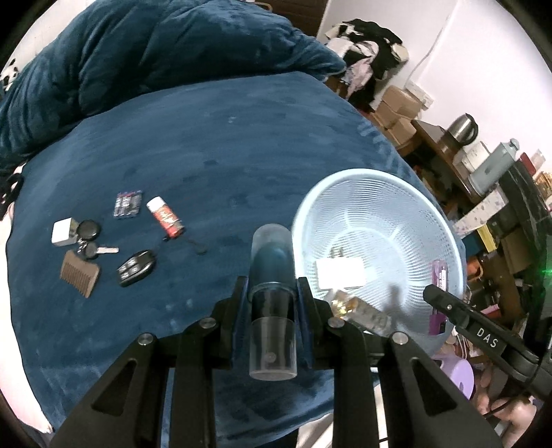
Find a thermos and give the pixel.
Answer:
[493,165]

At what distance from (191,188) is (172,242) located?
9.6cm

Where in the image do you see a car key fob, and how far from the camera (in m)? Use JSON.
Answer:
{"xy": [136, 268], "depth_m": 0.232}

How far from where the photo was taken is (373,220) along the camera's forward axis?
12.43 inches

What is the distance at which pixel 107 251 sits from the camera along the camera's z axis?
0.794 feet

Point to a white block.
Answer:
[64,232]

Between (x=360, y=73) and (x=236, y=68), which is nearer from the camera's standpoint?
(x=236, y=68)

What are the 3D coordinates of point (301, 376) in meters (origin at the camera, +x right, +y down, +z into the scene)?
(0.031, 0.171, 0.206)

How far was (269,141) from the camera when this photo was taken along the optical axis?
1.296 feet

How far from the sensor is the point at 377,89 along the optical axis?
134.8 cm

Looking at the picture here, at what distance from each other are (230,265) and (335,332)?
20.6 cm

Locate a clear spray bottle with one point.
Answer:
(273, 276)

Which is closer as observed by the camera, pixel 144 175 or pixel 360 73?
pixel 144 175

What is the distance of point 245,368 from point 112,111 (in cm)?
70.3

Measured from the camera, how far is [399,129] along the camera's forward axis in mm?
1144

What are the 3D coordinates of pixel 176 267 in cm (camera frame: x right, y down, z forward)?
(-12.7, 4.8, 25.1)

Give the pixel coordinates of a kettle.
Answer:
(462, 129)

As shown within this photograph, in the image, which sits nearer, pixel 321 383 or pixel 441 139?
pixel 321 383

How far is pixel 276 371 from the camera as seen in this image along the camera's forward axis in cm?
7.5

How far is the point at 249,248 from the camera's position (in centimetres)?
27.6

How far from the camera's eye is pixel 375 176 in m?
0.275

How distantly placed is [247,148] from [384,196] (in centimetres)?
25.5

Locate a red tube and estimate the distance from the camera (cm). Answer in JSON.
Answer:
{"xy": [165, 218], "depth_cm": 27.0}
